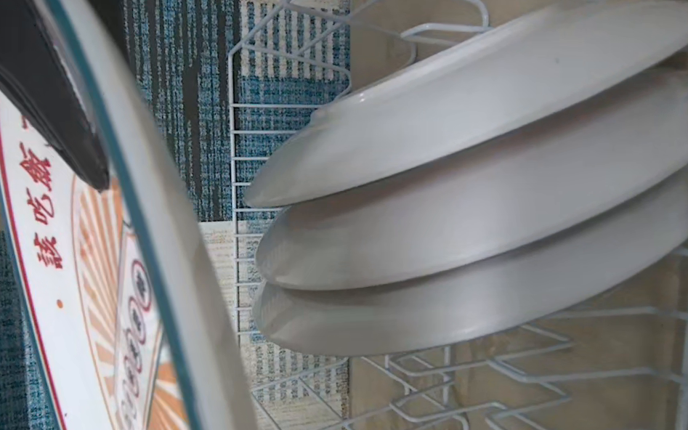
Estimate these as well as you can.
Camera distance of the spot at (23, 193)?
The camera is 17.1 centimetres from the spot at (23, 193).
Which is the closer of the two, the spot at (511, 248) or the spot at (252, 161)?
The spot at (511, 248).
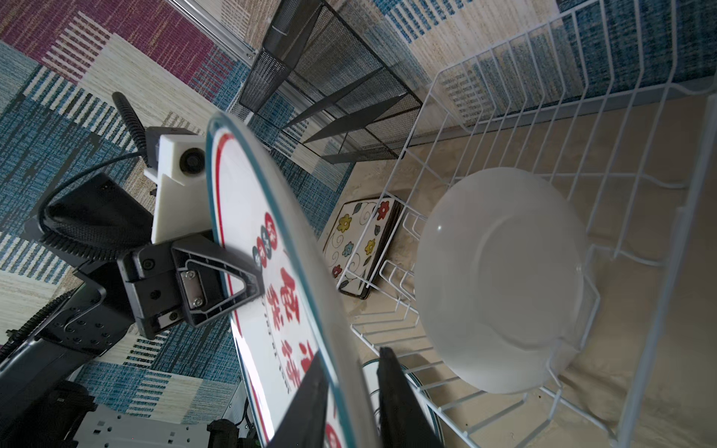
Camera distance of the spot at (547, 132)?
The camera is 37.6 centimetres from the spot at (547, 132).
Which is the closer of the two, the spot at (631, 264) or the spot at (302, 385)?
The spot at (302, 385).
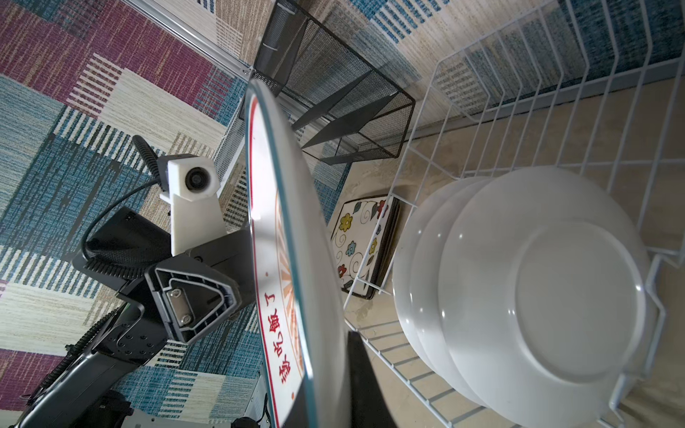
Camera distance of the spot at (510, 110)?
The camera is 40.4 centimetres from the spot at (510, 110).
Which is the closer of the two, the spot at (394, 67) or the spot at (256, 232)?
The spot at (256, 232).
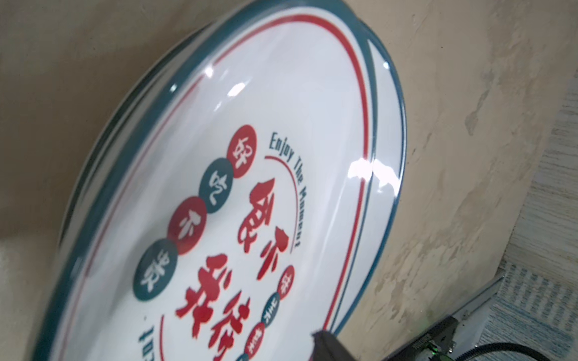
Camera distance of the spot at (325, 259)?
The camera is 22.3 centimetres from the spot at (325, 259).
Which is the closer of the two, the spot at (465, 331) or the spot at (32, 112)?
The spot at (32, 112).
